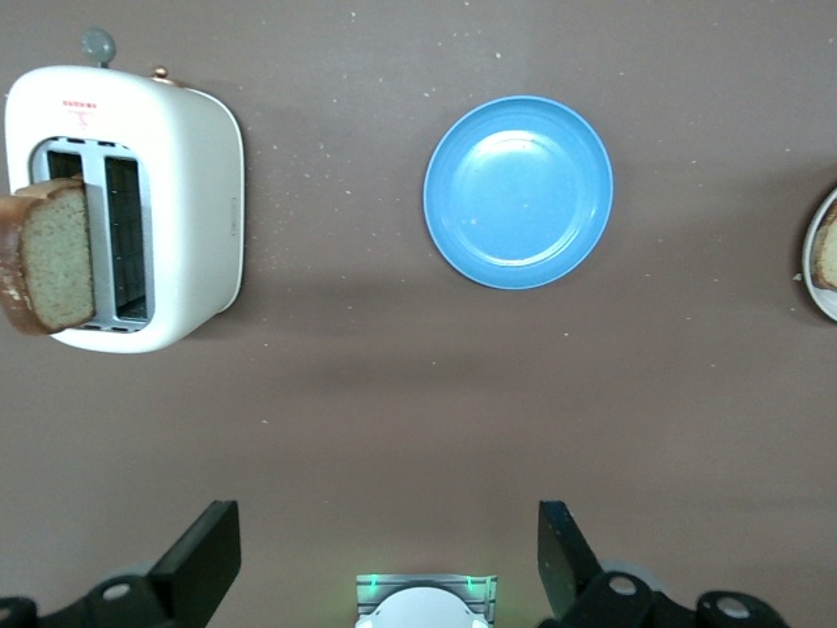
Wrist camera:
The toaster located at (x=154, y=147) — left of the gripper or not? True or false?
Answer: true
The slice located at (x=45, y=234) — left of the gripper or not? True or false?
Answer: true
The blue plate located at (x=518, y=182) — left of the gripper or not? True or false?
Answer: false
The toaster — depth? Give it in metres. No need to be exact.
Answer: 0.37
Tell me the up/down offset of the blue plate relative to the end effector's line of sight in the wrist image. Give it in metres. No need to be exact. Use signs: + is up.
Answer: 0.17
How far must the end effector move forward until its tips are level with the slice located at (x=45, y=234)? Give it in metres. No need to be exact.
Answer: 0.19
How far to go forward till I'm level with the blue plate? Give it in metres. No need to be exact.
Answer: 0.39
